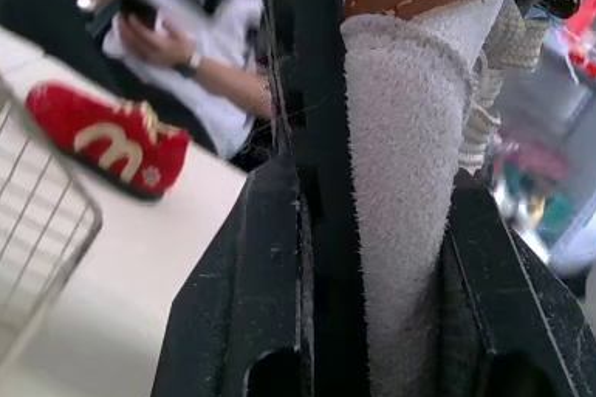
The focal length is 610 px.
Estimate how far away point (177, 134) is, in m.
0.57
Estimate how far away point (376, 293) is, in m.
0.07
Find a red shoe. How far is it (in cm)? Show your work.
Location: (121, 141)
Edges: (39, 85), (178, 175)
Span in the image = sqrt((178 - 39)^2 + (175 - 85)^2) = 166 px
Real span: about 15.3 cm
Distance = focal length * real span / span in the image = 610 * 15.3 / 166 = 56.2 cm
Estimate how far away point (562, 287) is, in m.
0.07
